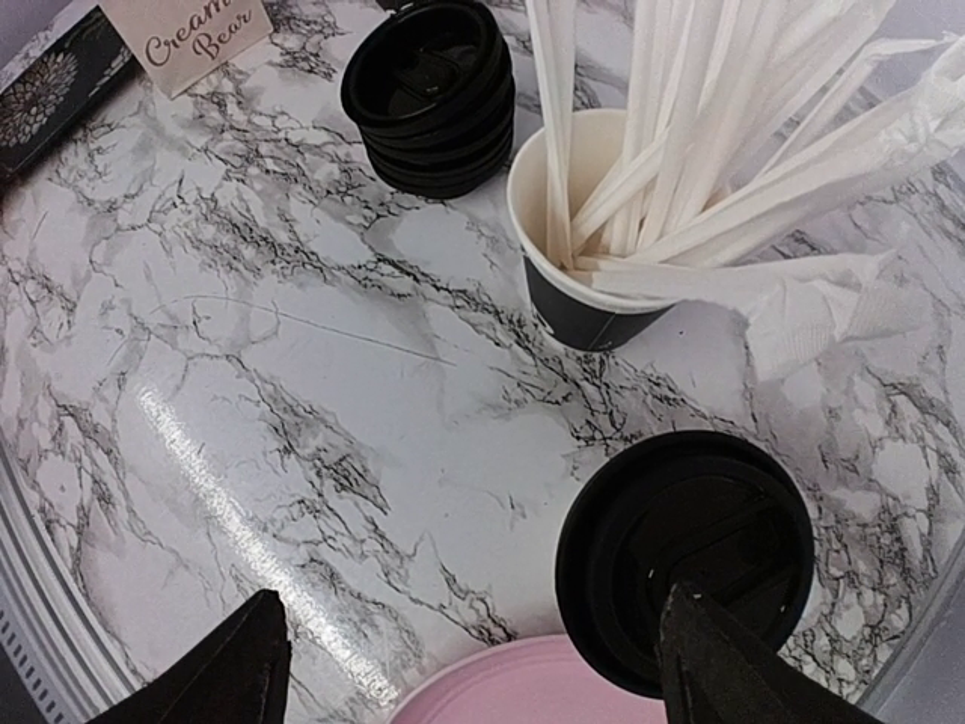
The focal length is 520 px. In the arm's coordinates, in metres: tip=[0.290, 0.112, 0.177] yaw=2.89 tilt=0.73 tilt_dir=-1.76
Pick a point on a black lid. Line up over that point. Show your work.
Black lid: at (698, 509)
Spot straight below the gripper: (493, 549)
Offset right in the image ≈ 0.064 m
Offset up in the image ≈ 0.019 m
Image right, in the arm's axes = (cos(yaw), sin(yaw)) = (cos(2.89), sin(2.89)) = (-0.969, 0.249)
Image up, in the arm's axes = (-sin(yaw), cos(yaw)) = (-0.249, -0.969)
Move = offset right × image right + offset up × image up = 0.064 × (-0.969, 0.249) + 0.019 × (-0.249, -0.969) = (-0.067, -0.002) m
Target = tip + move = (0.290, 0.112) + (-0.067, -0.002) = (0.223, 0.110) m
Length of the move = √((-0.067)² + (-0.002)²) = 0.067 m
Lined up before moving (within 0.02 m)? 0.067 ≥ 0.02, so no
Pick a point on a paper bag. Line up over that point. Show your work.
Paper bag: at (178, 38)
Spot straight below the gripper: (493, 549)
Offset right in the image ≈ -0.235 m
Offset up in the image ≈ 0.357 m
Image right, in the arm's axes = (cos(yaw), sin(yaw)) = (cos(2.89), sin(2.89)) = (-0.969, 0.249)
Image up, in the arm's axes = (-sin(yaw), cos(yaw)) = (-0.249, -0.969)
Move = offset right × image right + offset up × image up = -0.235 × (-0.969, 0.249) + 0.357 × (-0.249, -0.969) = (0.139, -0.404) m
Target = tip + move = (0.290, 0.112) + (0.139, -0.404) = (0.429, -0.292) m
Length of the move = √(0.139² + (-0.404)²) = 0.427 m
Lined up before moving (within 0.02 m)? 0.427 ≥ 0.02, so no
